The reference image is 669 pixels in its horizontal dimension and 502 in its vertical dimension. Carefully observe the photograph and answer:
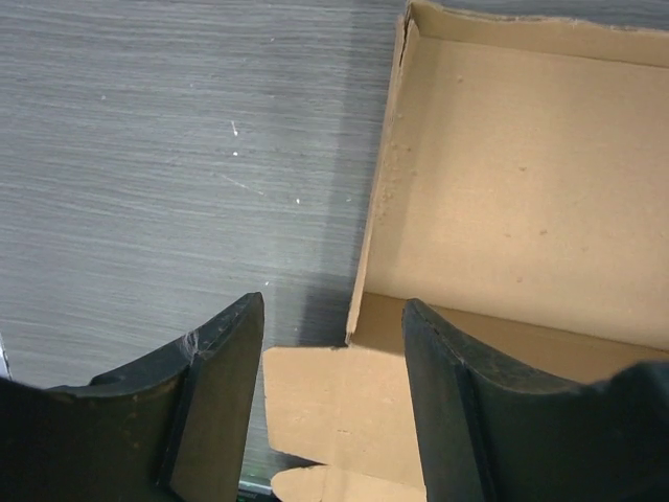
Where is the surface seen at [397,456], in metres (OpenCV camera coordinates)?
(0.052, 0.167, 0.335)

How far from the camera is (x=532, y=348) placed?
0.911ft

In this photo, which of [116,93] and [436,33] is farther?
[116,93]

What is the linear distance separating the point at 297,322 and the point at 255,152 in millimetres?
138

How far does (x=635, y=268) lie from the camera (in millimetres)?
272

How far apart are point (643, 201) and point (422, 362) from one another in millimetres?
232

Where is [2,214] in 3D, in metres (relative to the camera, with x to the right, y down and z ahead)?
(-0.283, -0.032, 0.344)

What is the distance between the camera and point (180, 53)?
0.274 meters

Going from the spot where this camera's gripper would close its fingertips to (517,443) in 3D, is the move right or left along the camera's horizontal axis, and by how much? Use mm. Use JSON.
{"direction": "right", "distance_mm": 28}

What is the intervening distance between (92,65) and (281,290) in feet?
0.694

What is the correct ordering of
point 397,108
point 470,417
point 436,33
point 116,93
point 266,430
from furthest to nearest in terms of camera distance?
1. point 266,430
2. point 116,93
3. point 397,108
4. point 436,33
5. point 470,417

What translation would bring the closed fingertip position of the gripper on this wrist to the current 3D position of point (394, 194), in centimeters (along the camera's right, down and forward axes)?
(4.3, -5.8, 13.3)

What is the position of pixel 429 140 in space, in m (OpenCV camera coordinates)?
(0.061, -0.073, 0.267)

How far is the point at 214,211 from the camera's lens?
31.1cm

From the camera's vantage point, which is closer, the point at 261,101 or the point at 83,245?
the point at 261,101

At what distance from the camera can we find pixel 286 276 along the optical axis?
321mm

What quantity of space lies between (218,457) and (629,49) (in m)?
0.269

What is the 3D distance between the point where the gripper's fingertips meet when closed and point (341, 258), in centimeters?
15.9

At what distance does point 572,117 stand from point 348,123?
0.453 ft

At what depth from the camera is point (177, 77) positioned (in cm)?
28.0

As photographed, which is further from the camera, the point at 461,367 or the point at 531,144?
the point at 531,144

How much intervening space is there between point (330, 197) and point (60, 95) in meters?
0.214

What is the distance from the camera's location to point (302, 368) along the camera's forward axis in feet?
0.933

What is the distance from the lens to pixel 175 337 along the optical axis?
36.0 cm

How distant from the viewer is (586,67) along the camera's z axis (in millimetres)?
237

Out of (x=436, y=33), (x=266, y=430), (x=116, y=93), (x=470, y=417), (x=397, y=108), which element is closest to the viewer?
(x=470, y=417)

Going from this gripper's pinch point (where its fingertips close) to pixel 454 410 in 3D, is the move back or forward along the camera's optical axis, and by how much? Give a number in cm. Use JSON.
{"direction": "back", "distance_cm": 6.5}
